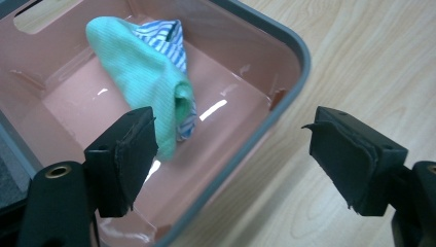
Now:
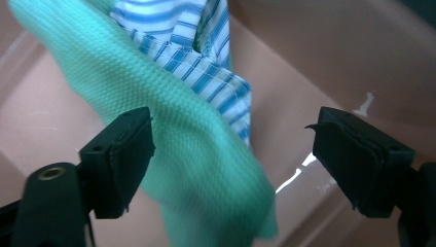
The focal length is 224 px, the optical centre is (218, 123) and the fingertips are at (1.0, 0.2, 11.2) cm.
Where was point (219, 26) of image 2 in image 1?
[178, 38]
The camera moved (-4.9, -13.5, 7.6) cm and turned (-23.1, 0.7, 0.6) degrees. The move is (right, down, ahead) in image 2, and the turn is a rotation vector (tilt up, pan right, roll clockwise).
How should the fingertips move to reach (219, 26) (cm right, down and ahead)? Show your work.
In image 1: (178, 38)
Lens distortion: small
Corrected for the turn = (178, 38) rotated by (23.1, -0.7, -0.6) degrees = (161, -92)
Parallax in y = -92 - 26 = -118 px
Pixels from centre = -92 - 123 = -215 px
Depth = (focal length * move down - pixels from centre * move ahead) / parallax = (224 * (-13.5) - (-215) * 7.6) / (-118) = (-3024 - (-1634)) / (-118) = -1390 / (-118) = 11.8 cm
Right of the camera = (x - centre x) * depth / focal length = (219 - 218) * 11.8 / 224 = 0.1 cm
Down from the camera = (y - centre y) * depth / focal length = (26 - 123) * 11.8 / 224 = -5.1 cm
Offset = (right, down, depth) - fingertips = (0.1, -5.1, 11.8) - (1.0, 0.2, 11.2) = (-0.9, -5.3, 0.6) cm
Would closing now pinch that exact spot? no
